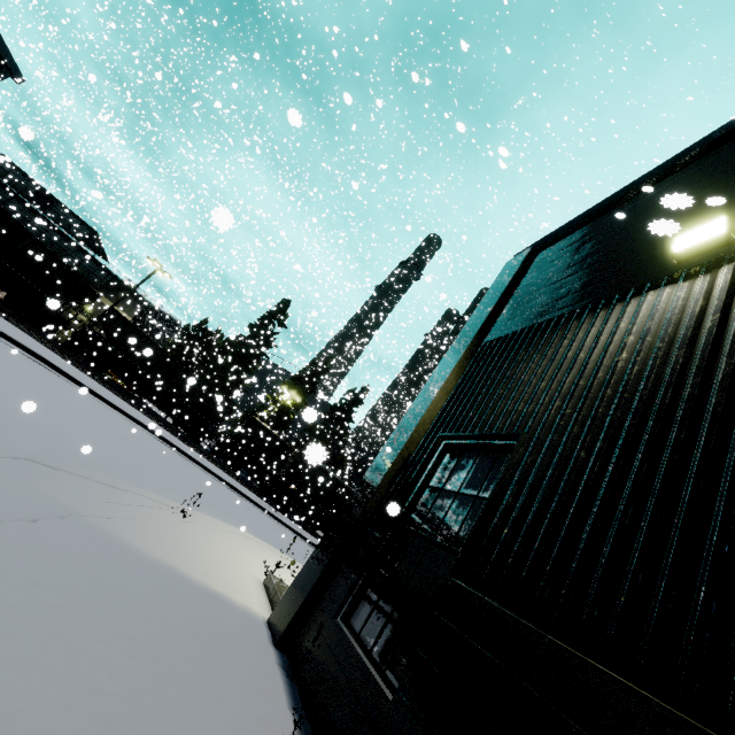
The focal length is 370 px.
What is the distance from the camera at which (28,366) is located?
11906 millimetres

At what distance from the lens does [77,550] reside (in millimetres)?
3242

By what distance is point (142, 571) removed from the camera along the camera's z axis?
149 inches

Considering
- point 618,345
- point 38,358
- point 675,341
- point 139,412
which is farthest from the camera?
point 139,412

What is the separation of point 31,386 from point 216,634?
9671 mm

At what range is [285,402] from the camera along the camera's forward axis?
3928 cm

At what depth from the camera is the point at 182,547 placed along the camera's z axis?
17.4ft

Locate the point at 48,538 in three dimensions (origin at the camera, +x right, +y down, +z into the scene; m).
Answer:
(-2.71, 1.45, 3.12)

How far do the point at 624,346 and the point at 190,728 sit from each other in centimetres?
446

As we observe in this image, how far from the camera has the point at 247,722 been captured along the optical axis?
2.71 meters

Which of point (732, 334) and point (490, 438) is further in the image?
point (490, 438)

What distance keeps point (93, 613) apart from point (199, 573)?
2.40 meters

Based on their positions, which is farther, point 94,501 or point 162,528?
point 162,528

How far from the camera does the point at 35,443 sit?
19.3ft

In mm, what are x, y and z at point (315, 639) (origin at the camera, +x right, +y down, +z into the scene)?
(-572, 2974, 4023)

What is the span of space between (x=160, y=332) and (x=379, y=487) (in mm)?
43654

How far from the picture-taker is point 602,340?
3801mm

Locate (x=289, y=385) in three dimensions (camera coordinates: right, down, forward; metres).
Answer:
(-8.58, 1.97, 40.66)

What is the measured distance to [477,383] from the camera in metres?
5.39

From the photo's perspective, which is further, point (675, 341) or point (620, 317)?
point (620, 317)

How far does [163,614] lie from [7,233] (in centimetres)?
2840

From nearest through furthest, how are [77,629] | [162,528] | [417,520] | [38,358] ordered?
[77,629] < [417,520] < [162,528] < [38,358]

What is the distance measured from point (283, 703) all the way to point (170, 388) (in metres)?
30.6
